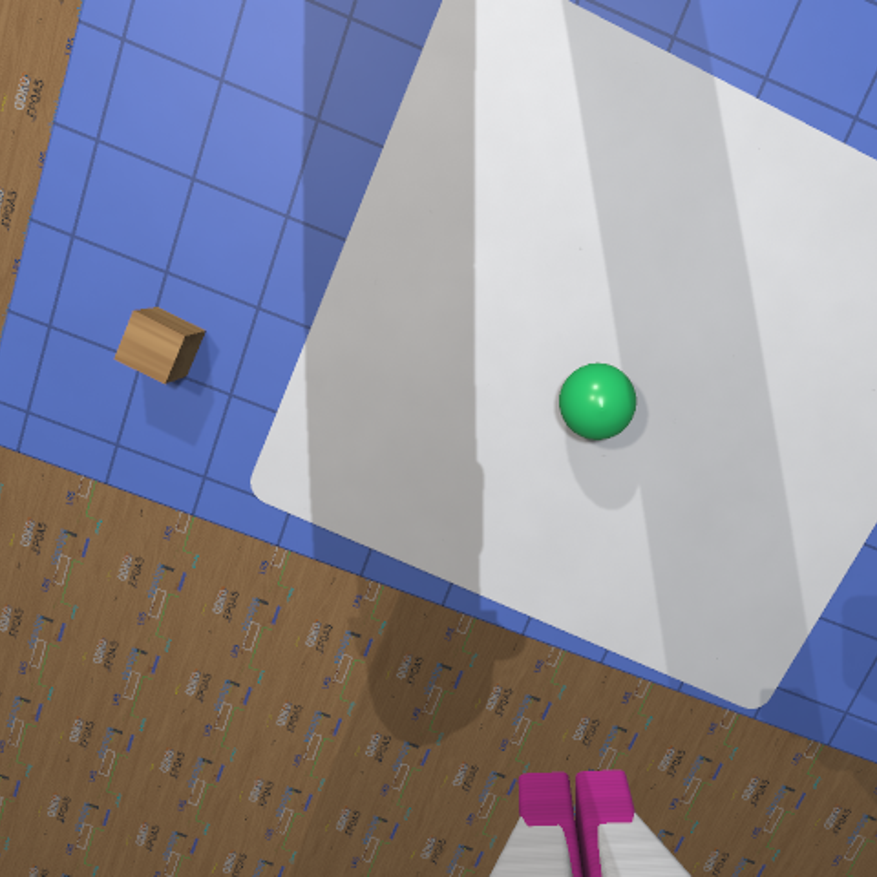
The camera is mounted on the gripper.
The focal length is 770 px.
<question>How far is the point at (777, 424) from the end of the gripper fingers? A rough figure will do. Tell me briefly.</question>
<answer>Close to 35 centimeters.</answer>
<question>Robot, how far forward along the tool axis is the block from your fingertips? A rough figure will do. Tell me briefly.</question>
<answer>30 centimeters in the pointing direction.</answer>
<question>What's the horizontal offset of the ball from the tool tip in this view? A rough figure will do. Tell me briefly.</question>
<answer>Just about 4 centimeters right.</answer>
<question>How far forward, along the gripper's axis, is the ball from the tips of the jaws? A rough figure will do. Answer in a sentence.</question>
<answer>That'd be 28 centimeters.</answer>
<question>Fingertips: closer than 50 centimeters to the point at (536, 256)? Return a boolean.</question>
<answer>true</answer>
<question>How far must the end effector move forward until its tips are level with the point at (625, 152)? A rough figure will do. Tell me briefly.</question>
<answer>32 centimeters ahead.</answer>
